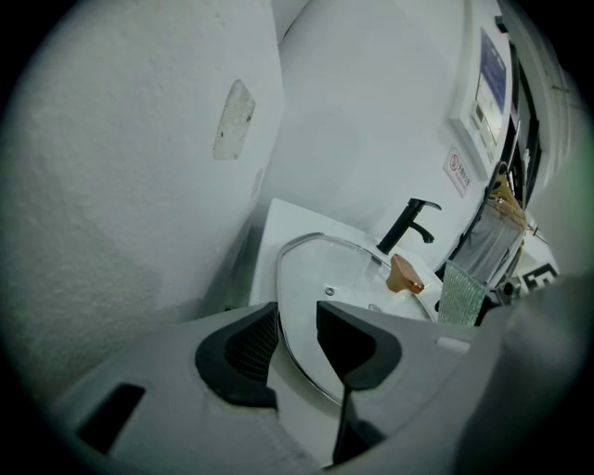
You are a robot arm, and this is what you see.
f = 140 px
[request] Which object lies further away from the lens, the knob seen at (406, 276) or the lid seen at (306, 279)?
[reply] the lid
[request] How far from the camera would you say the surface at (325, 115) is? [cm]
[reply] 28.0 cm
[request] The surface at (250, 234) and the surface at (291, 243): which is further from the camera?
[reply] the surface at (250, 234)
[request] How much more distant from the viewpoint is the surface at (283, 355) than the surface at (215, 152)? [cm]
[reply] 2.7 cm
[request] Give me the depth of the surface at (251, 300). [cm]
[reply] 13.2 cm
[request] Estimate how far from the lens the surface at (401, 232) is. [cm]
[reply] 34.8 cm
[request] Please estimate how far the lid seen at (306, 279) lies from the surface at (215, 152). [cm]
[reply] 17.2 cm
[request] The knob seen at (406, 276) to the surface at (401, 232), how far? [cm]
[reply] 28.3 cm
